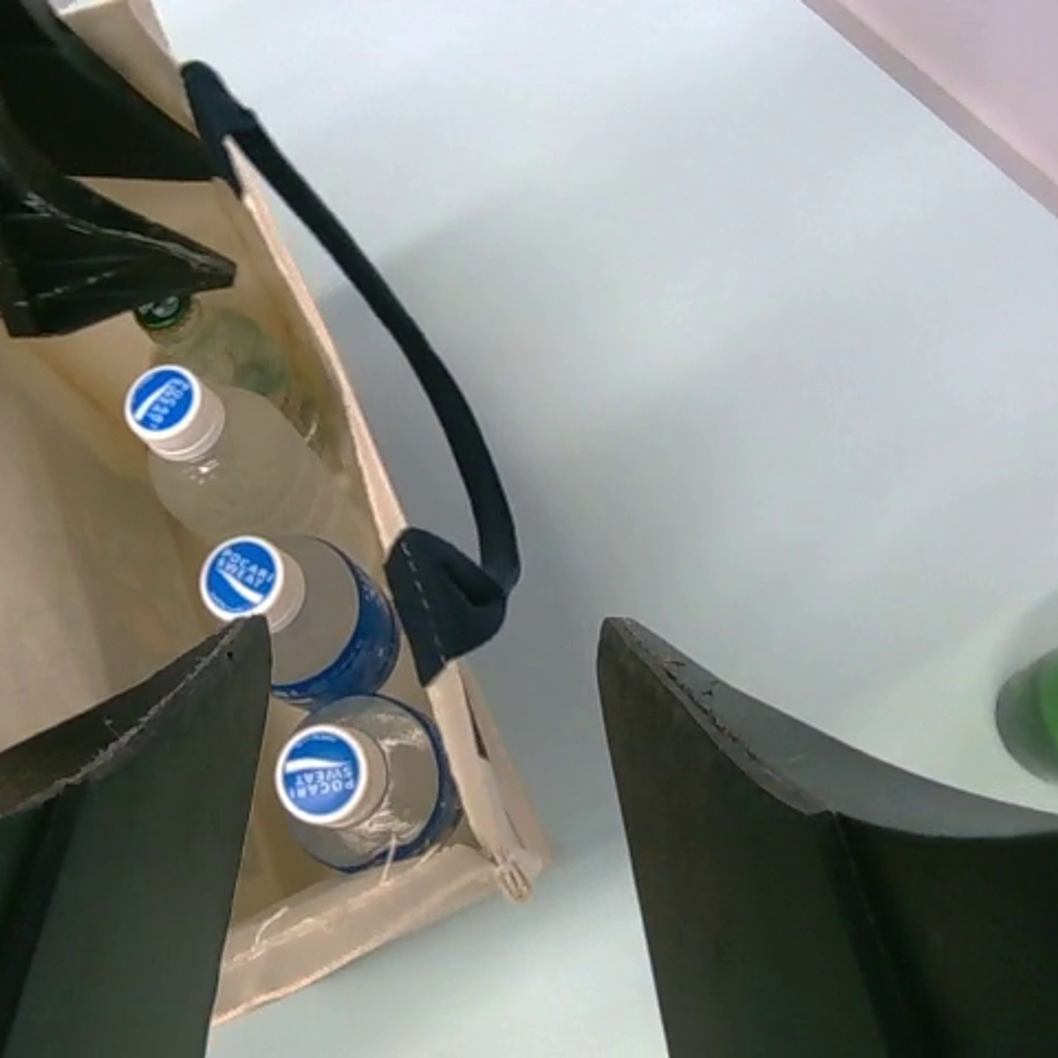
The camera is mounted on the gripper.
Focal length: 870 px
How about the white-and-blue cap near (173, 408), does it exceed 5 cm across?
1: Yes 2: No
2: No

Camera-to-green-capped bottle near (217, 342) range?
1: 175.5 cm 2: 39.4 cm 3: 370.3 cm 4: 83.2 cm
2: 39.4 cm

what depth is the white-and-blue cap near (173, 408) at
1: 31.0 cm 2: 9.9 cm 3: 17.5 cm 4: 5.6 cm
1: 31.0 cm

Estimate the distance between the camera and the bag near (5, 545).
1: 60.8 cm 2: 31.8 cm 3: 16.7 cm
2: 31.8 cm

